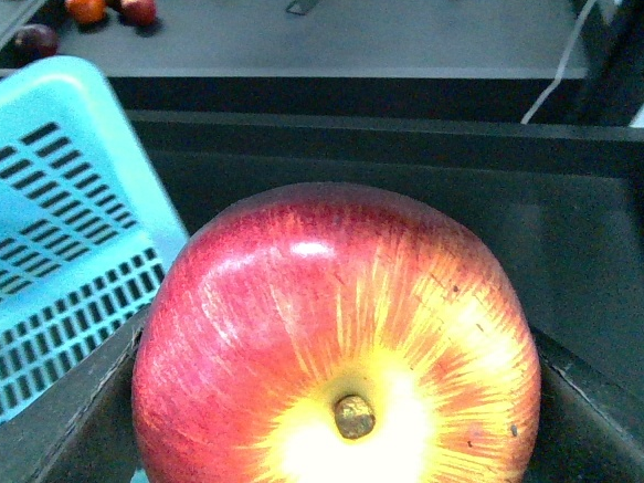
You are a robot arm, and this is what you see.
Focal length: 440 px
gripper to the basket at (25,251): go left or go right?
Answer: Left
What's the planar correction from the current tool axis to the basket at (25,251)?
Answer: 8.8 inches left, 5.1 inches down
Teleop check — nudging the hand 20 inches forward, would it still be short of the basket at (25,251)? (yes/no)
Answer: No
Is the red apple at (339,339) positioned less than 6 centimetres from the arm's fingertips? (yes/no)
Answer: Yes
